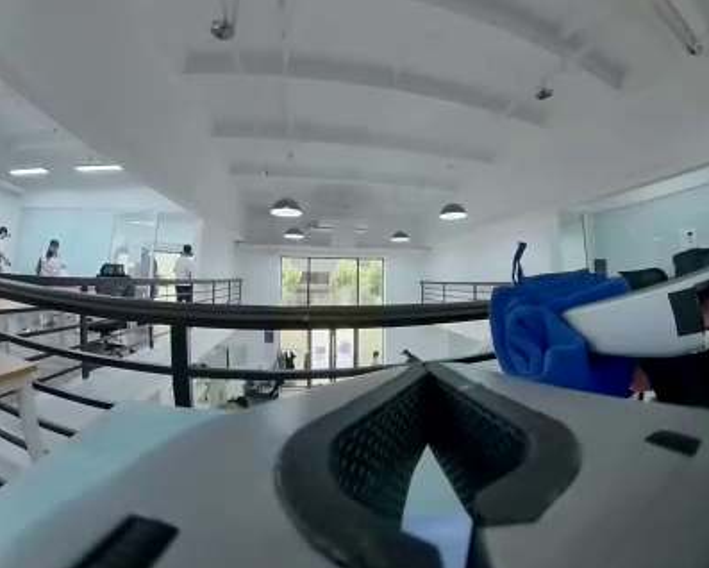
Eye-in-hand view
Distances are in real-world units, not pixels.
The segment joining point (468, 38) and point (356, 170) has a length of 369 cm.
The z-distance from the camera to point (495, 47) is 213 cm.
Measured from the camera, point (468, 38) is 208 cm away.
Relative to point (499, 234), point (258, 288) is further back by 182 cm.
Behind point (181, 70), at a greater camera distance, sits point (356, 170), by 315 cm.
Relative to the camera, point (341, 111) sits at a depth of 363 cm.
